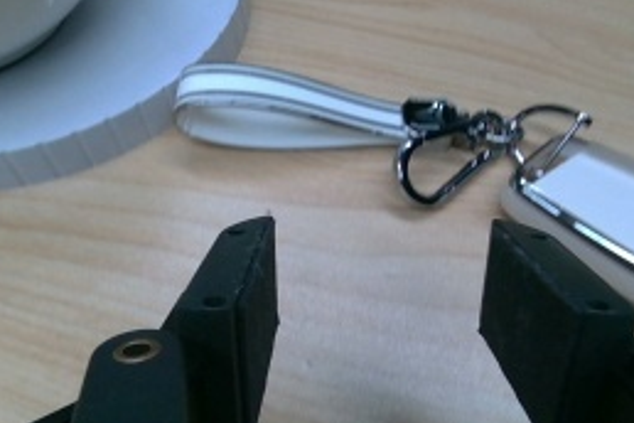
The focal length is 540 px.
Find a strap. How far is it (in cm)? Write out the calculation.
Pixel: (246, 106)
Endpoints: (175, 101), (401, 115)
Apparent size = √((401 − 175)² + (115 − 101)²) = 226 px
Actual size ≈ 7.0 cm
Distance from the camera = focal length × actual size ÷ apparent size = 540 × 7.0 ÷ 226 = 16.7 cm
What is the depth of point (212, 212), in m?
0.161
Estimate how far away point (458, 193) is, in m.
0.168
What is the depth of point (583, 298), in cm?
7.2
